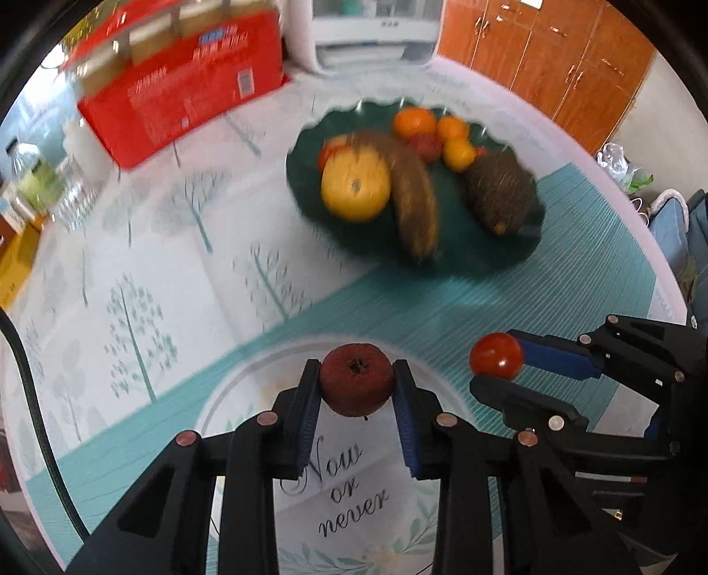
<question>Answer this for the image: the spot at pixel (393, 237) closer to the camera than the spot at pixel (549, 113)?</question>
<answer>yes</answer>
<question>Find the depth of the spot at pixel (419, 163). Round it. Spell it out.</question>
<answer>nineteen centimetres</answer>
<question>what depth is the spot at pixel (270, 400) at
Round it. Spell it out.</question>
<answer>sixteen centimetres</answer>
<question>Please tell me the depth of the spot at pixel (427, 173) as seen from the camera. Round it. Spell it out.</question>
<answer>nineteen centimetres</answer>
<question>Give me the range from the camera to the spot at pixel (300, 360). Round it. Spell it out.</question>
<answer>eighteen centimetres</answer>
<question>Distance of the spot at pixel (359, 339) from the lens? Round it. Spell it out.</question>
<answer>eighteen centimetres</answer>
